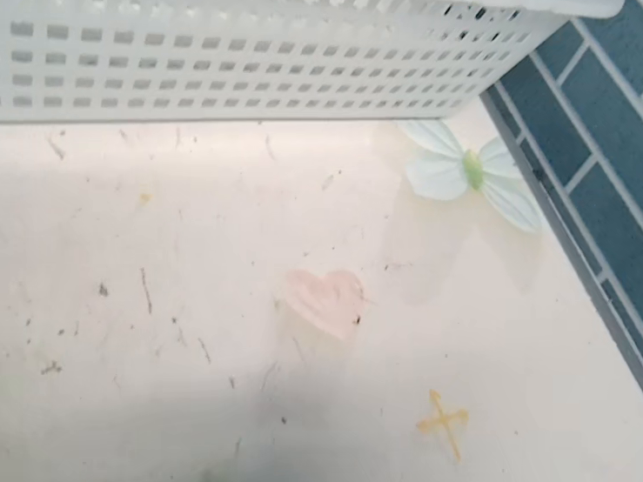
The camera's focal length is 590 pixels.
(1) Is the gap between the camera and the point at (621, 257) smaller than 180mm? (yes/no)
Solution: No
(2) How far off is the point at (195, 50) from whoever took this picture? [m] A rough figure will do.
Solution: 0.23m
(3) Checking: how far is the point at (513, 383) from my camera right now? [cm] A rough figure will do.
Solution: 26cm
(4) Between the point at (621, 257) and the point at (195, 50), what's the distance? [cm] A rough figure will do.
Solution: 30cm
